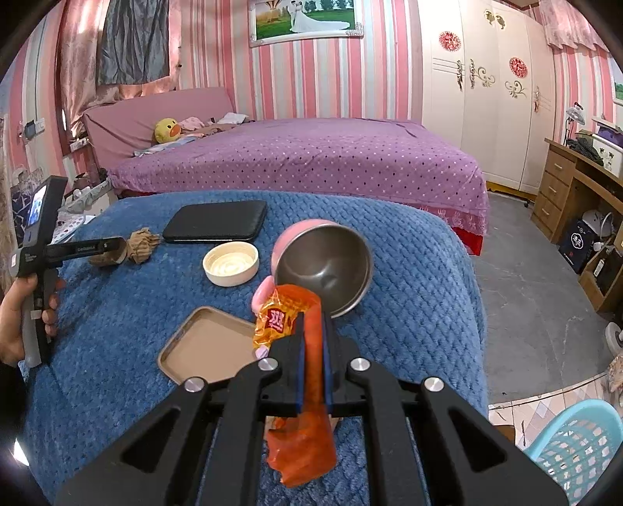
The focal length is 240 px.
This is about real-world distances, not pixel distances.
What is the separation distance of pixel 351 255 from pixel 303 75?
2.876 metres

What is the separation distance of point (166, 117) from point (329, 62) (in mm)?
1815

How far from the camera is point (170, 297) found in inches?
8.78

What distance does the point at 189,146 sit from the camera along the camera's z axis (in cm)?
129.1

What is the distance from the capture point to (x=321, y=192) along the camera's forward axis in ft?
2.988

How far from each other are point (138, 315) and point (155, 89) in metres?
2.344

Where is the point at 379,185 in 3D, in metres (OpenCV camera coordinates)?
(0.248, -0.258, 0.835)

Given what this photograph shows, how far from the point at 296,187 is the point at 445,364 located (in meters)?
0.861

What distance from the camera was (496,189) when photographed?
1.840 m

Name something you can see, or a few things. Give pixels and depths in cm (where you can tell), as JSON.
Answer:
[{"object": "light blue basket", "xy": [576, 444]}, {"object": "brown tray", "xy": [206, 345], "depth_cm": 17.4}, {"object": "cream lid", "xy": [231, 264], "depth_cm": 24.6}, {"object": "tipped pink mug", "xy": [323, 269], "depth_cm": 23.2}, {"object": "orange snack wrapper", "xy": [300, 440], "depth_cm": 6.9}]

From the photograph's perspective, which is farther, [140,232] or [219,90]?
[219,90]

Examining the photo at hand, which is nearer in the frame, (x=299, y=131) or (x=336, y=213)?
(x=336, y=213)

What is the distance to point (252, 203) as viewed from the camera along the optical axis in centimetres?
33.2

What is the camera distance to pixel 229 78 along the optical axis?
2.314m

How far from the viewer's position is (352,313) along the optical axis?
19.3cm

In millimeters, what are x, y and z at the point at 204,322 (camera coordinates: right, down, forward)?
(-96, 59, 193)

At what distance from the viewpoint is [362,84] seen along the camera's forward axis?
2124 millimetres

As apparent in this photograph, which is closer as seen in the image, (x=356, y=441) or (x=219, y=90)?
(x=356, y=441)
